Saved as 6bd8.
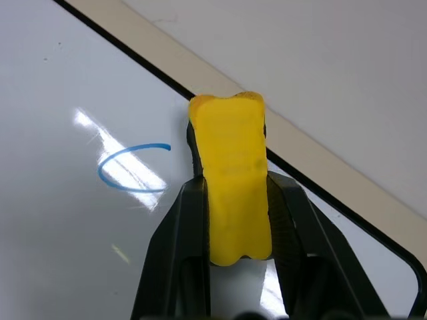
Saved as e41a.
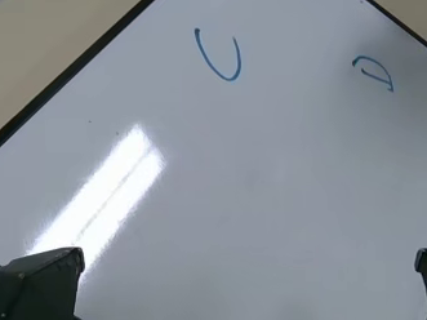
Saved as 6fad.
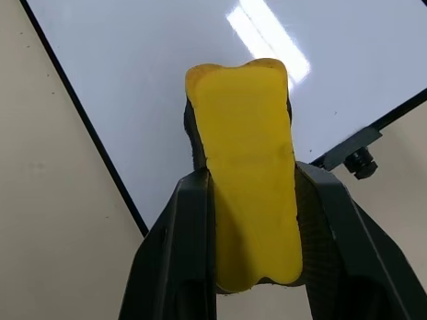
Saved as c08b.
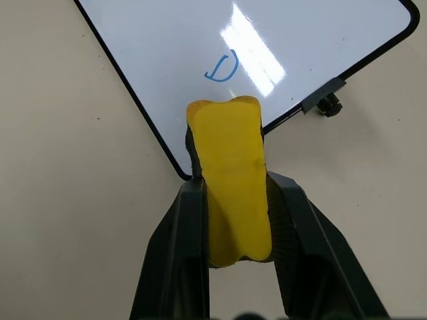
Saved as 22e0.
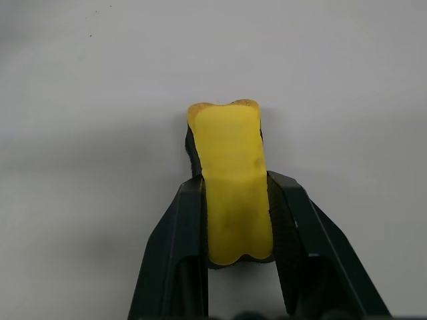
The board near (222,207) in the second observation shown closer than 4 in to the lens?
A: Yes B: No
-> B
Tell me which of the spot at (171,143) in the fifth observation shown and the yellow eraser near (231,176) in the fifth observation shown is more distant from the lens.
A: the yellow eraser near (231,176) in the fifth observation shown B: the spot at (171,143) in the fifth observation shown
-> B
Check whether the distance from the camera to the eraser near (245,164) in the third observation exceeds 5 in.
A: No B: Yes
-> A
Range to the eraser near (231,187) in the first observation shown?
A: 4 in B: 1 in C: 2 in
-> A
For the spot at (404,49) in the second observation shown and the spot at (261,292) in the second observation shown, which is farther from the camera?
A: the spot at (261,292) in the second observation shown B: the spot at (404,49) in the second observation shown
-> B
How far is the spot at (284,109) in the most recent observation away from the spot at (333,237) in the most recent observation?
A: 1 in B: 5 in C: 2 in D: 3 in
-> D
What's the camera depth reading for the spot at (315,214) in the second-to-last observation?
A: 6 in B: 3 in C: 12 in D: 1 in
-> B
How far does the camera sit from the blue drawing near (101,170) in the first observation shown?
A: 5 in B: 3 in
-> A
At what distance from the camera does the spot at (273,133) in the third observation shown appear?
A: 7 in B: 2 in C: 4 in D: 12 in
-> C
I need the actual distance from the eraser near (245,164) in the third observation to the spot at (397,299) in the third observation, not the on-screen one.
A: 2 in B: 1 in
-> A
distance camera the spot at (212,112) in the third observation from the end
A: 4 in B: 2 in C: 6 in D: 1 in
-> A
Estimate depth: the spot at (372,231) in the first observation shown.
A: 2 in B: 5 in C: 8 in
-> B
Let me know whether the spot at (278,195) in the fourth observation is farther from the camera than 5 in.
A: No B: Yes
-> A
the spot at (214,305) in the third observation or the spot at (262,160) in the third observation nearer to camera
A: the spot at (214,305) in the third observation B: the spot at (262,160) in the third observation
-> A
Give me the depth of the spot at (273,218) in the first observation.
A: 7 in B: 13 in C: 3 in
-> C
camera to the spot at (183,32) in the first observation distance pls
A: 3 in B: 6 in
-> B
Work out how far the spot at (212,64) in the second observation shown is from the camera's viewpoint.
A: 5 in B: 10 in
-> B
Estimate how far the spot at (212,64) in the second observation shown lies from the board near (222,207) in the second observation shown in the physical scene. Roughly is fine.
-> 3 in
